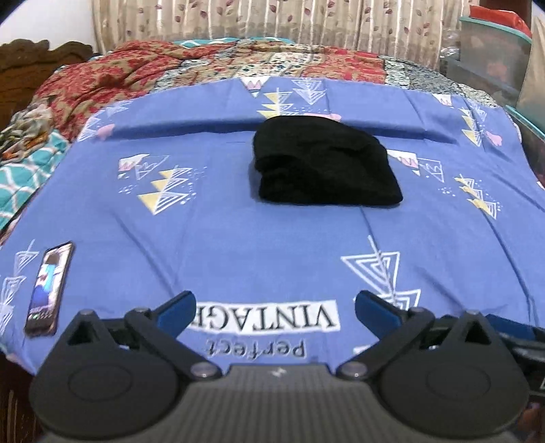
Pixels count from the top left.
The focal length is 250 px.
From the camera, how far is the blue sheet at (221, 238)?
0.324 meters.
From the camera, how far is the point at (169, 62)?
0.666 meters.
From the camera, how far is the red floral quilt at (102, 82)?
0.591 meters.
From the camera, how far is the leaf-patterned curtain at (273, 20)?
0.896 meters.
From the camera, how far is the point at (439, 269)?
0.278 meters.
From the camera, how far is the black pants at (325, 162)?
0.374 meters.
